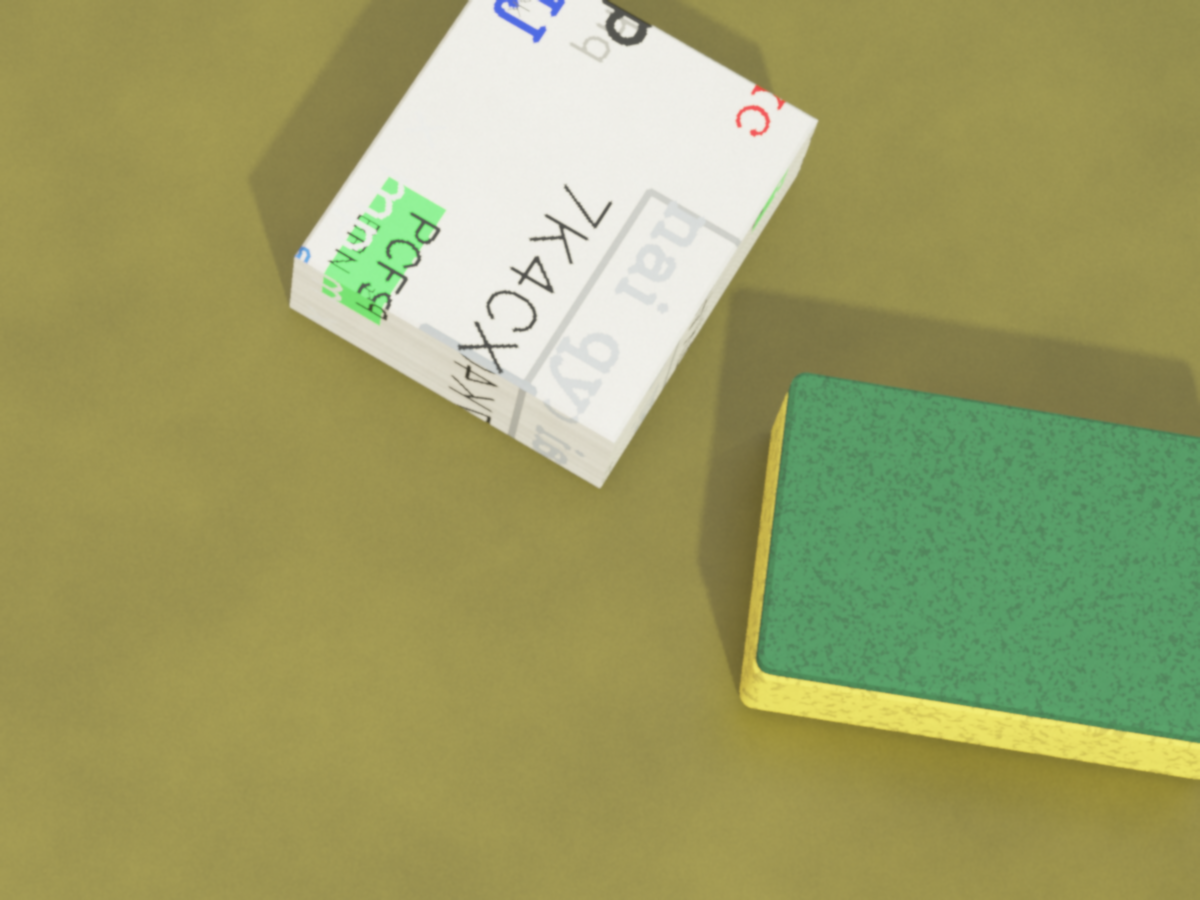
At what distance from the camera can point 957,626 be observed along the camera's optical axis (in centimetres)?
78.0

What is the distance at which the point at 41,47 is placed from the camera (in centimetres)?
83.4

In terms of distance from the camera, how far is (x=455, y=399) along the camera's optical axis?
813 mm

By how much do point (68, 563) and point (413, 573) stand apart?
0.225ft

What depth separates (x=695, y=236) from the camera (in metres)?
0.805

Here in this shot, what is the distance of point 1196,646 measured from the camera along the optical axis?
78.4 centimetres

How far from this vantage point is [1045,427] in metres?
0.797

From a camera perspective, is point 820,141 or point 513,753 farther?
point 820,141

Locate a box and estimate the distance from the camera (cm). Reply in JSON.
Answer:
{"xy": [551, 220], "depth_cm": 80.3}

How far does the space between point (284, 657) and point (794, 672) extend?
10.2 centimetres

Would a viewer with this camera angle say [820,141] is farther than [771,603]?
Yes

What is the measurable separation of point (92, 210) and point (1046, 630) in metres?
0.213

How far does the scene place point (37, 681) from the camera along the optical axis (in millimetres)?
785

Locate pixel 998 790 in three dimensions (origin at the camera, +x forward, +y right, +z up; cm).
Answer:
(79.9, 8.0, -6.8)

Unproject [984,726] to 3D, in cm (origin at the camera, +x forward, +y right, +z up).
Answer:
(78.9, 7.6, -5.5)

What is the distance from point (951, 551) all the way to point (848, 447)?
1.14 inches

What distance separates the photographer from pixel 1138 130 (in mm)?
856
